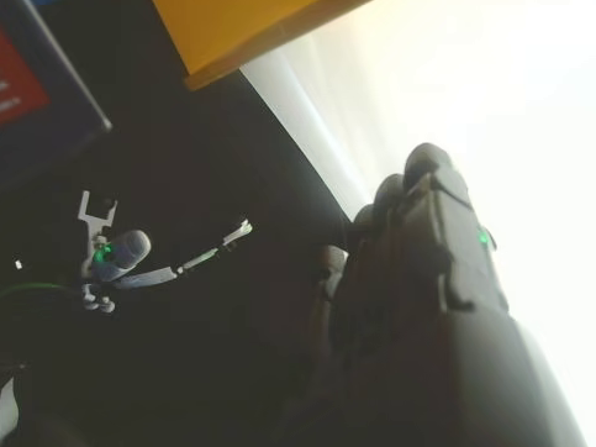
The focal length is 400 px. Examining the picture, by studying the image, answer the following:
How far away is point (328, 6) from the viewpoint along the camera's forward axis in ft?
0.669

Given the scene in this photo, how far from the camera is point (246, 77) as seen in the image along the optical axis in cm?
54.8

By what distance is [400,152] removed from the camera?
0.493 m

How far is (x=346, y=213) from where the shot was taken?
1.936 ft

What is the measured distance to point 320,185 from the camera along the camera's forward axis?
0.582 meters
